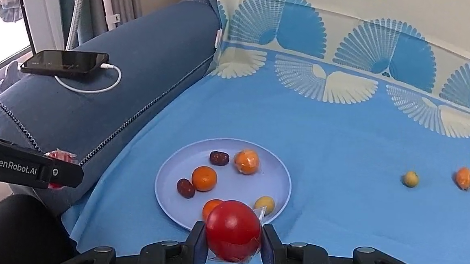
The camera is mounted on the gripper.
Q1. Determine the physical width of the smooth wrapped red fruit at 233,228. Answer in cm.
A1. about 2.3 centimetres

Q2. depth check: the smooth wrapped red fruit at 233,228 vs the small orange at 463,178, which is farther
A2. the small orange

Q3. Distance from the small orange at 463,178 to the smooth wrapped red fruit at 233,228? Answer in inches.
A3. about 20.6 inches

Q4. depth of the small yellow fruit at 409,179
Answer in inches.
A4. about 17.7 inches

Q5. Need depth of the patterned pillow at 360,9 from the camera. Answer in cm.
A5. about 63.9 centimetres

